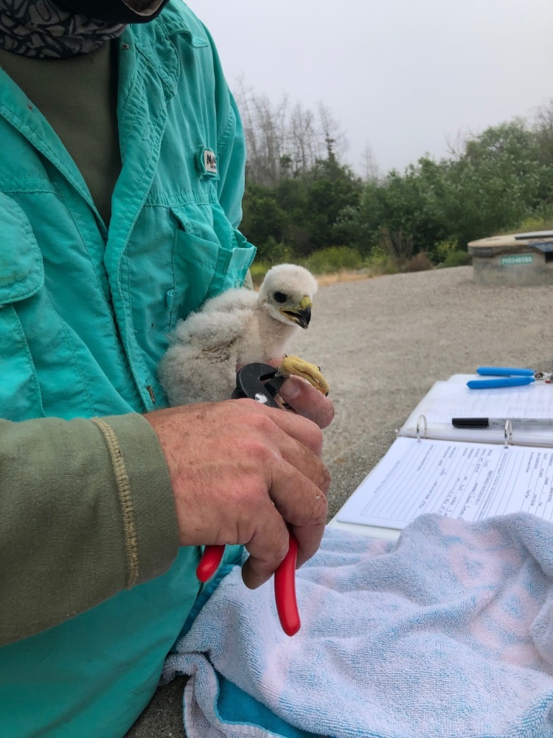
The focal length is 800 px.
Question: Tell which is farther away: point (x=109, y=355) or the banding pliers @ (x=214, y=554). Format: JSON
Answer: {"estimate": "point (x=109, y=355)"}

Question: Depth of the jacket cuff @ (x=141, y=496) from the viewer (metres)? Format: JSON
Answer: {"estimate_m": 0.398}

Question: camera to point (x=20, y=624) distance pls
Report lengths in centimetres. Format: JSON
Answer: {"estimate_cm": 38.7}

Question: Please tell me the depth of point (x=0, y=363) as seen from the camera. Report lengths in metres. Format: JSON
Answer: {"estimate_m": 0.447}

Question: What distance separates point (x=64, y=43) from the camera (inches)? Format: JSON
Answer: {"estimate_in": 20.4}

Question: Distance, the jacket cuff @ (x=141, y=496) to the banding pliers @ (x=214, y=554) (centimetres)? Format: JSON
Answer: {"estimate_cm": 6.8}

